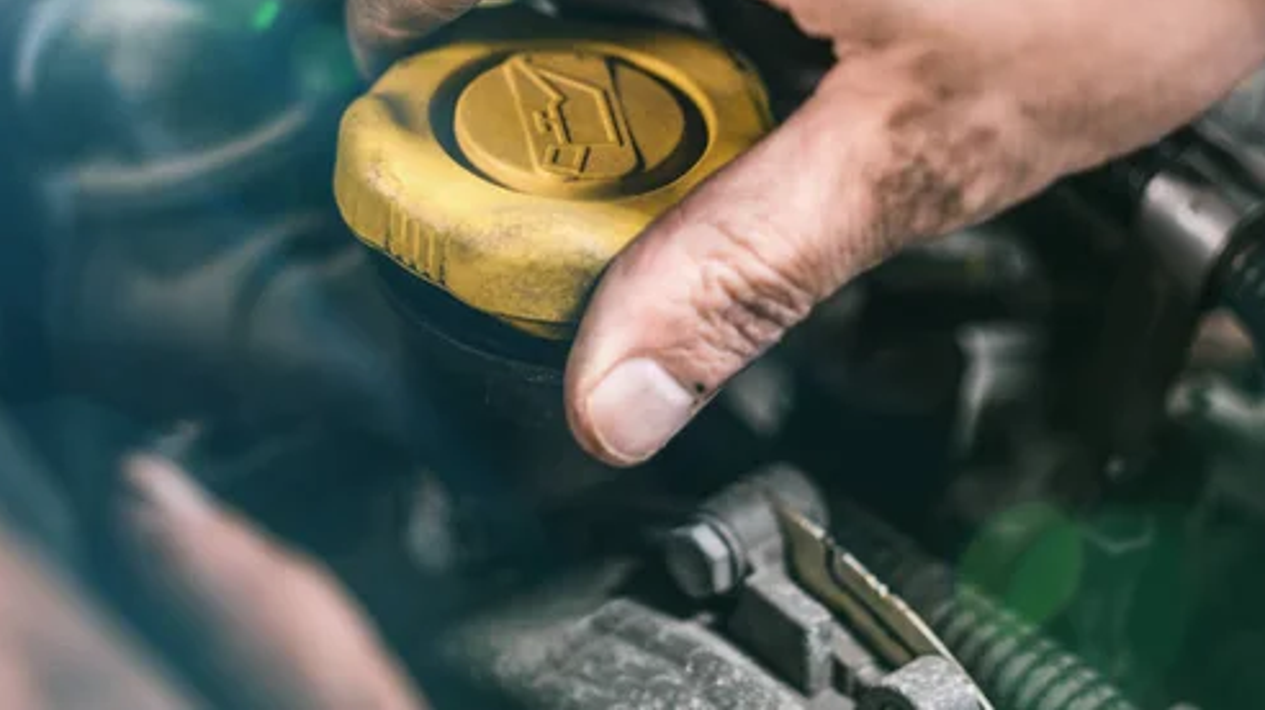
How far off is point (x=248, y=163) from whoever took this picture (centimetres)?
31.6 centimetres.
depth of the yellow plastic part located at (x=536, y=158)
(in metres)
0.286 metres.
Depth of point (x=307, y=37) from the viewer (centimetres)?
33.8 centimetres.
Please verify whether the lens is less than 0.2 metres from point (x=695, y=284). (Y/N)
N.
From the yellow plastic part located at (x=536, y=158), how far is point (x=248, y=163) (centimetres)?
5.2 centimetres.
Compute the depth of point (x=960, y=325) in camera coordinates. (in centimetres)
36.9 centimetres.
